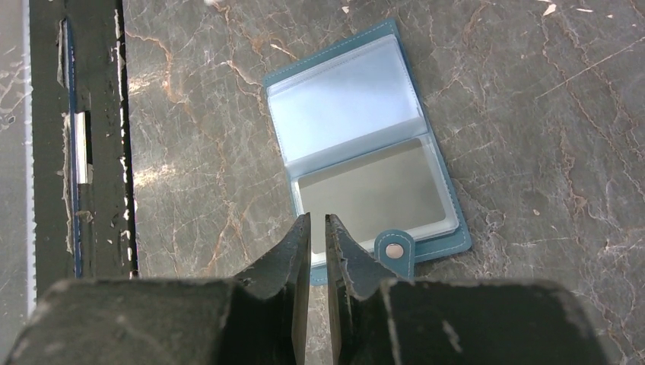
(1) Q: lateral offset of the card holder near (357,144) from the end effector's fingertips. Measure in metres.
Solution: right 0.026
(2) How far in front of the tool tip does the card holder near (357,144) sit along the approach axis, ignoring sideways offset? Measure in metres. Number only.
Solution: 0.073
